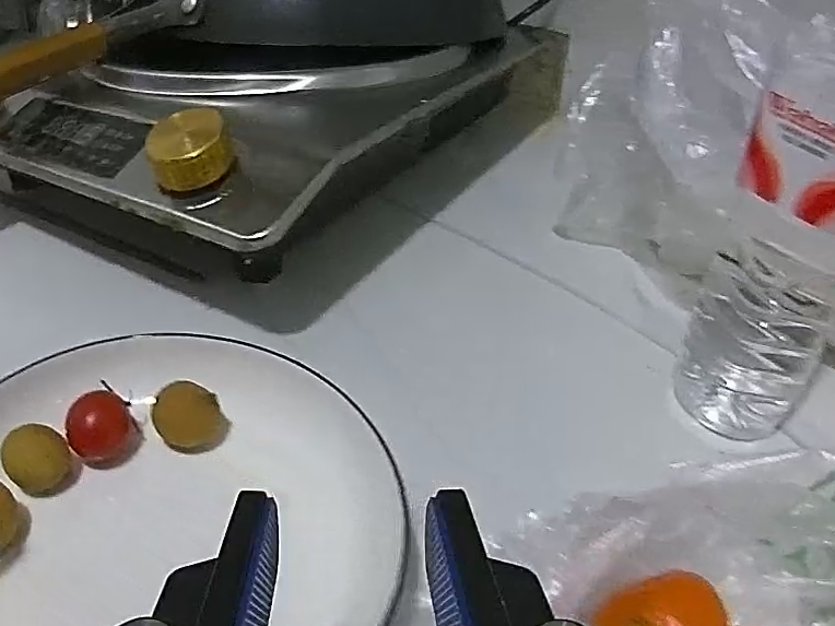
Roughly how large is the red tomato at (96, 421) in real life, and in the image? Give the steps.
Real size ≈ 2.7 cm
Opposite edges: (85, 393), (113, 461)
Size in the image = √((113 - 85)² + (461 - 393)²) = 74 px
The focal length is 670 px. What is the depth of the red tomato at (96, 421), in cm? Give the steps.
Distance from the camera = focal length × real size / size in the image = 670 × 2.7 / 74 = 24.4 cm
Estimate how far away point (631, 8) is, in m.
0.515
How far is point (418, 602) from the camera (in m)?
0.209
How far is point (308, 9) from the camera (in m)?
0.387
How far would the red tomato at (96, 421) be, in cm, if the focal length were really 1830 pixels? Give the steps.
Distance from the camera = focal length × real size / size in the image = 1830 × 2.7 / 74 = 66.8 cm
